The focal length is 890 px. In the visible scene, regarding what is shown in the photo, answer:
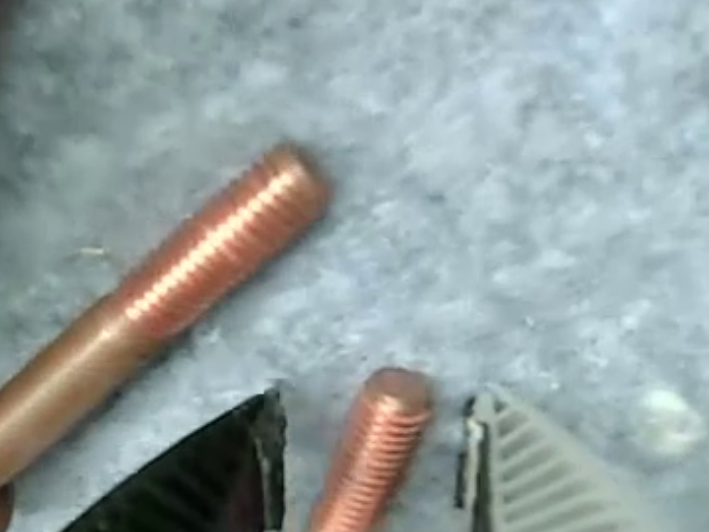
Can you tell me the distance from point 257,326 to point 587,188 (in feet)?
0.143

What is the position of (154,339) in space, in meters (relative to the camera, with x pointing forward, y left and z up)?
(0.105, 0.024, -0.009)

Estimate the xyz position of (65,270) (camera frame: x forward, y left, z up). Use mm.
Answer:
(109, 36, -1)

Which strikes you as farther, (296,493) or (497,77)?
(296,493)

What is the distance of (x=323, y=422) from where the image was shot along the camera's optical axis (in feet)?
0.397

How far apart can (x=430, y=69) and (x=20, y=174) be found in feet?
0.158

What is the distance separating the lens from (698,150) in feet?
0.329

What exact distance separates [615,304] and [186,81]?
0.190ft

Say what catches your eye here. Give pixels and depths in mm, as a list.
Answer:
- copper-coloured bolt (357, 501): 119 mm

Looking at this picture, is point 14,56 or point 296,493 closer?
point 14,56

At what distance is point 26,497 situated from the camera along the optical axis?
129 mm

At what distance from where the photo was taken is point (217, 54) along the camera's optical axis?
0.311 ft

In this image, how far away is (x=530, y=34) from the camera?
3.69 inches

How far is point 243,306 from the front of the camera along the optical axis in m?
0.112

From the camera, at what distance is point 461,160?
10.1cm

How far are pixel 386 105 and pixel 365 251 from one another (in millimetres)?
19

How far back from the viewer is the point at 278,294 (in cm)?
11.1
